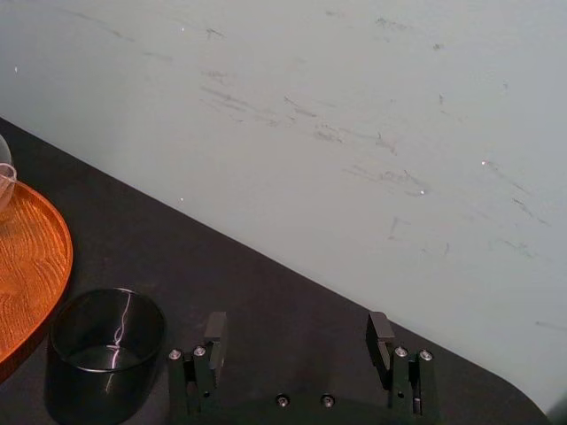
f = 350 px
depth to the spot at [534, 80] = 29 cm
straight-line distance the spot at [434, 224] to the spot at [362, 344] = 14 cm
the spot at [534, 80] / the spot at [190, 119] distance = 34 cm
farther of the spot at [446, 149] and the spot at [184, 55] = the spot at [184, 55]
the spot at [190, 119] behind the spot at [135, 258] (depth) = 6 cm
